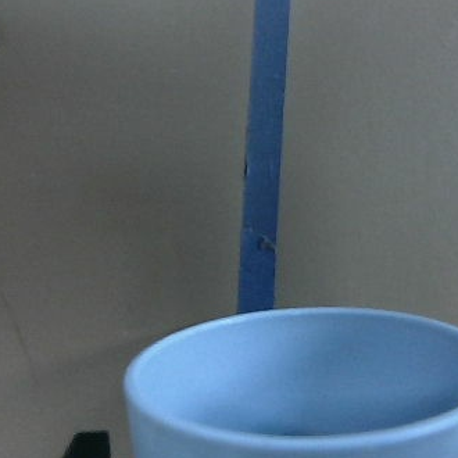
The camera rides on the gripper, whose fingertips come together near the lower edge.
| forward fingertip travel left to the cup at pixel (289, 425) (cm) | 1.4 |
